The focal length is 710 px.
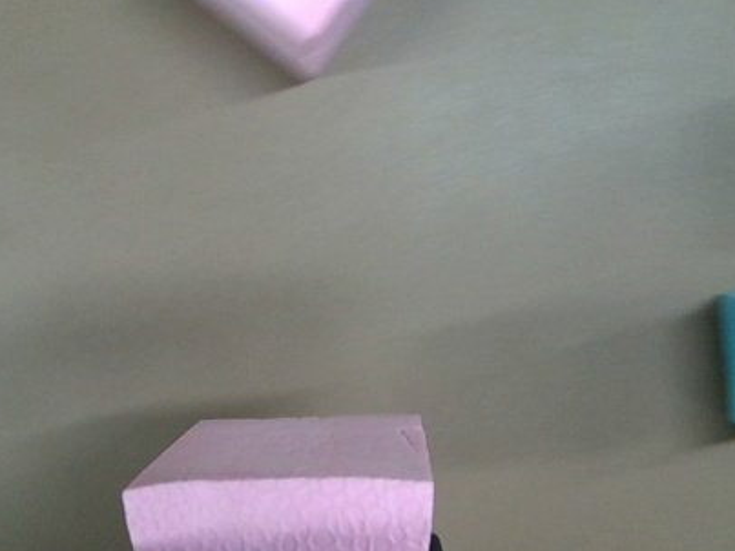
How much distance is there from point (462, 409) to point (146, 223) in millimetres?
157

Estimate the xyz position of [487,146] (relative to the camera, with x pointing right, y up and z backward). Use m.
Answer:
(0.050, 0.054, -0.303)

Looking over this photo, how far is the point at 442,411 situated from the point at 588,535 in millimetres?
91

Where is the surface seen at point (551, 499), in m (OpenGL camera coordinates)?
(0.083, -0.101, -0.317)

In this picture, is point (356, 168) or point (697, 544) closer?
point (356, 168)

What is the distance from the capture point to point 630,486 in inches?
12.58

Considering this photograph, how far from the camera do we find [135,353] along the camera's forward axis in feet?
0.97

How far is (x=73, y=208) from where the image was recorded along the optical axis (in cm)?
28.9

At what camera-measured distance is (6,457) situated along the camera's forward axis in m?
0.29

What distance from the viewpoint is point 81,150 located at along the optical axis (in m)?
0.29

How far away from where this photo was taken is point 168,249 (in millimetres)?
293

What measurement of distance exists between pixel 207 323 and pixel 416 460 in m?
0.17

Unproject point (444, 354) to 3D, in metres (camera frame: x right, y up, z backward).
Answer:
(0.033, -0.035, -0.307)

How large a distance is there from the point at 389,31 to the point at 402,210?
7.4 cm

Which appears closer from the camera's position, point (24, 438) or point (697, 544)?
point (24, 438)

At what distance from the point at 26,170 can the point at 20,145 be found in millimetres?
10

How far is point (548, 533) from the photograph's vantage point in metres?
0.32

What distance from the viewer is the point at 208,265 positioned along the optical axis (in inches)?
11.63

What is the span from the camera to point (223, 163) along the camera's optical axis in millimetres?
293

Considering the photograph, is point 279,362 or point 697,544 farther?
point 697,544

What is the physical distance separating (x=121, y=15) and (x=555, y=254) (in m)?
0.21
